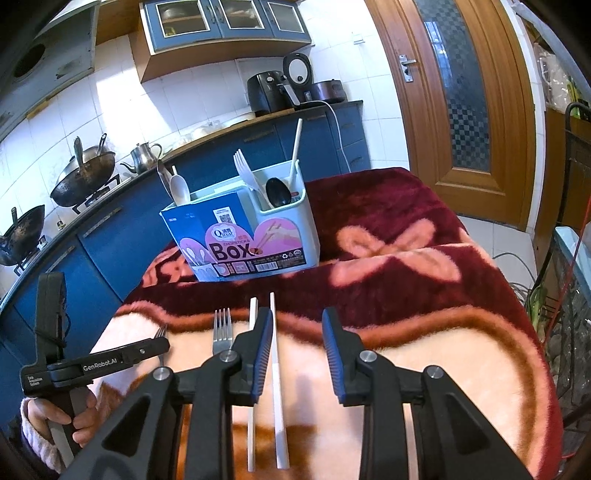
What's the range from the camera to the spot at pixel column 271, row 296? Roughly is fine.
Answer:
9 inches
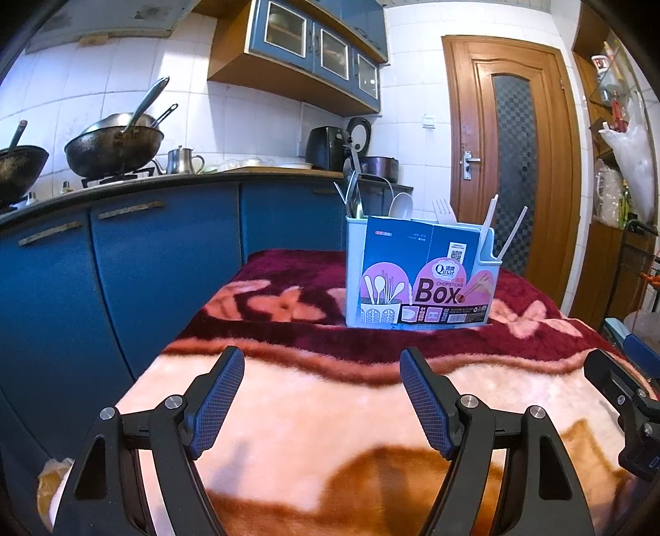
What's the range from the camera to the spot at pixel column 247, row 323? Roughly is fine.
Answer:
11 inches
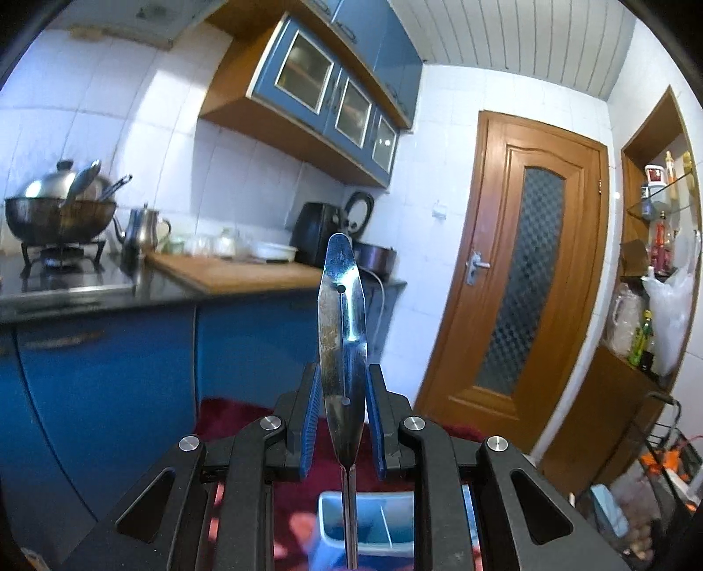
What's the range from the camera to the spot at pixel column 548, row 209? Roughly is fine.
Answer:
44 inches
